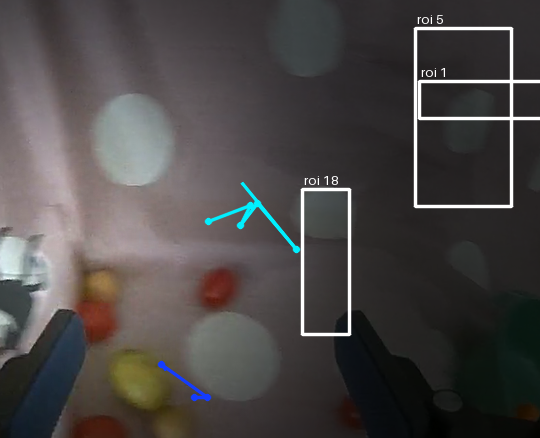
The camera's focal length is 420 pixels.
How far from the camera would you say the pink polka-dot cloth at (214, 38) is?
29.6 cm.
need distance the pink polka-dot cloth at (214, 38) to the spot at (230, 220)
14.9 cm.
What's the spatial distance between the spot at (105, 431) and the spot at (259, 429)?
10.6 cm.
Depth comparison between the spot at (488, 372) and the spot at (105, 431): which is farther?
The spot at (488, 372).
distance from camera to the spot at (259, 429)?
25.6 cm.
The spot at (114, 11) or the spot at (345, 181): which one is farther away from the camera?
The spot at (345, 181).
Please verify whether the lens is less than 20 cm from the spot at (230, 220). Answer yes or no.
No.
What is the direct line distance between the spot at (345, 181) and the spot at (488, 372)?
22.3 cm.
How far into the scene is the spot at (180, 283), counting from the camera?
30.5 cm.
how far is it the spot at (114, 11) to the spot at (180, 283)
21.1 cm.
